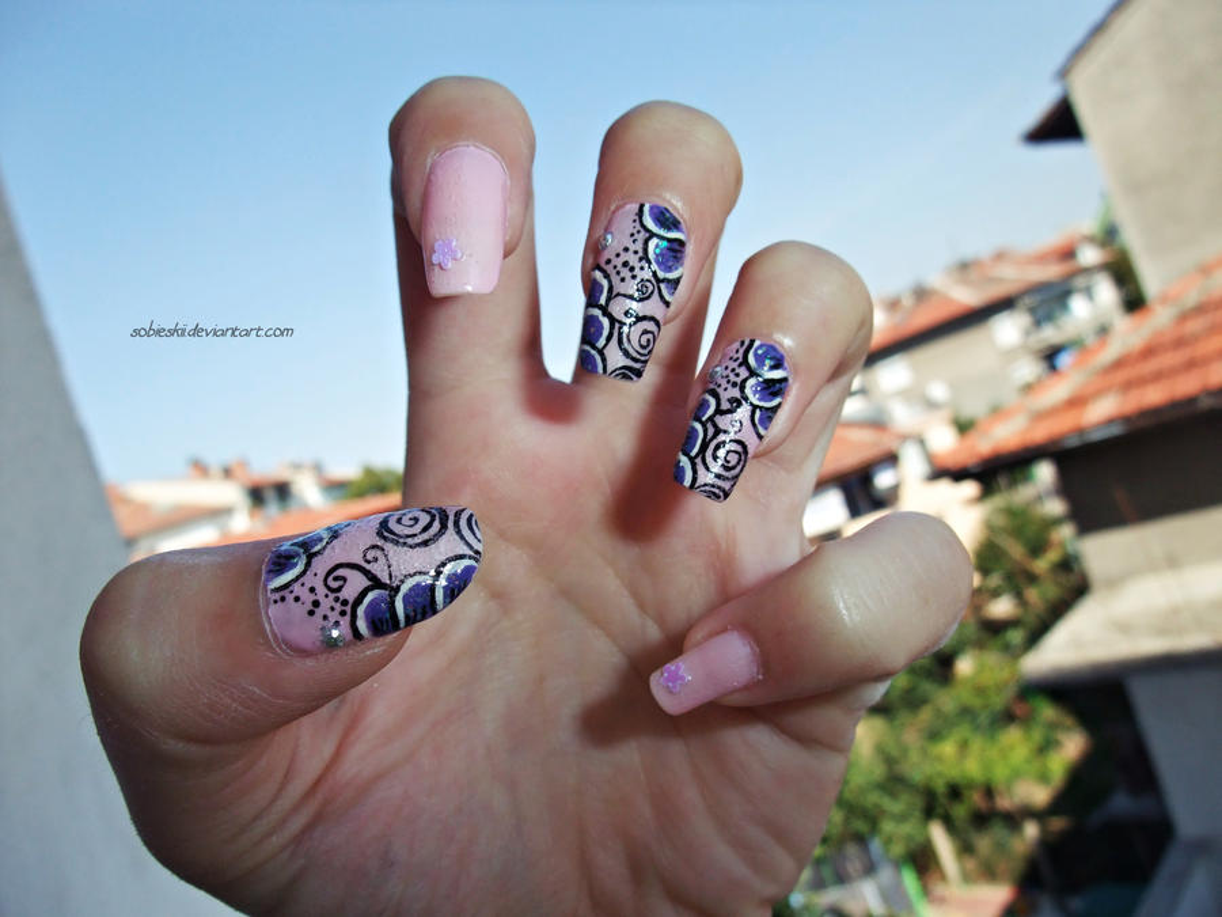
### Checking: how far is the long acrylic nail located at x=369, y=575 from my camera right now? In centimetres, please.
11.8 centimeters

### What is the distance between the camera and the spot at pixel x=789, y=272? In centimetres, please.
12.8 centimeters

### Work out how far the spot at pixel x=490, y=144 is from the camera's viewpoint. In centimetres, please.
12.4 centimeters

### Distance of the spot at pixel x=640, y=761 from the lens? In centimetres, please.
13.3 centimeters

### What is the depth value of the spot at pixel x=517, y=614? In centimetres, please.
13.2 centimeters

